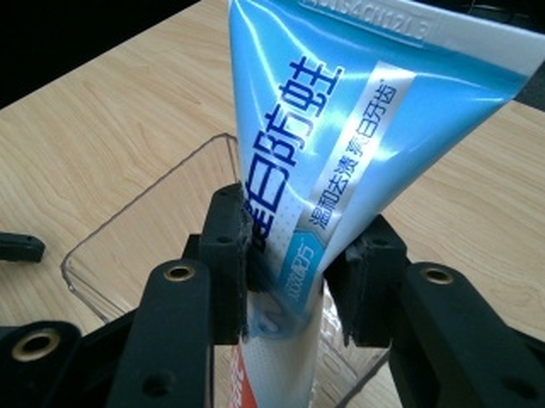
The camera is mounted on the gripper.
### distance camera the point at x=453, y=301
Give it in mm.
66 millimetres

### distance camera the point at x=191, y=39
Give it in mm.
434 millimetres

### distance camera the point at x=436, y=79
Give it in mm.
73 millimetres

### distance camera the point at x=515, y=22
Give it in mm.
1457 millimetres

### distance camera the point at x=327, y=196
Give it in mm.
80 millimetres

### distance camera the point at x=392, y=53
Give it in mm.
76 millimetres

